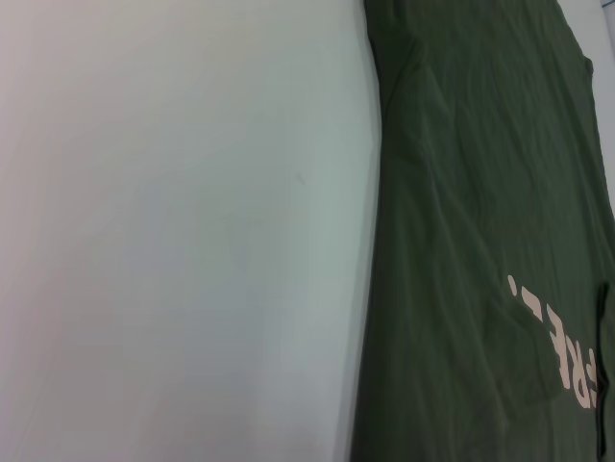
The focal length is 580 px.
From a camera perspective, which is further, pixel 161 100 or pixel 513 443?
pixel 513 443

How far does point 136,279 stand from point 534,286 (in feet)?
1.02

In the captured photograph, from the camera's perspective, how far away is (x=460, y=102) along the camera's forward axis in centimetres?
36.4

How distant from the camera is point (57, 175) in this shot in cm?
14.0

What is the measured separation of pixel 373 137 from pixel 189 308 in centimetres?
14.5

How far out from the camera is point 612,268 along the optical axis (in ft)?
1.85

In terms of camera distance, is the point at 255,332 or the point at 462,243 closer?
the point at 255,332

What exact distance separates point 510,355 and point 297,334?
0.534 ft

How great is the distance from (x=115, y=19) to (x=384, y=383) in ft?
0.49

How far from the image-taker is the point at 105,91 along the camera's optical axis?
0.16 m

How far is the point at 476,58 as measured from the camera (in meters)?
0.41

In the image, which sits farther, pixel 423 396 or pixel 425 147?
pixel 425 147

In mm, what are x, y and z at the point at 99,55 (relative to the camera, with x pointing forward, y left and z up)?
(159, 54, 48)

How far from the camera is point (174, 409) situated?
0.487 ft

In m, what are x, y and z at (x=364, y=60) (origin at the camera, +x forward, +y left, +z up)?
(0.286, -0.031, 0.085)

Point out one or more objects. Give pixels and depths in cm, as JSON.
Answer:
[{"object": "shirt", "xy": [461, 192], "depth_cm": 32.2}]

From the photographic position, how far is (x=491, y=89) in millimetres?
423

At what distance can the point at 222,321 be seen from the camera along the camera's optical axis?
169 mm
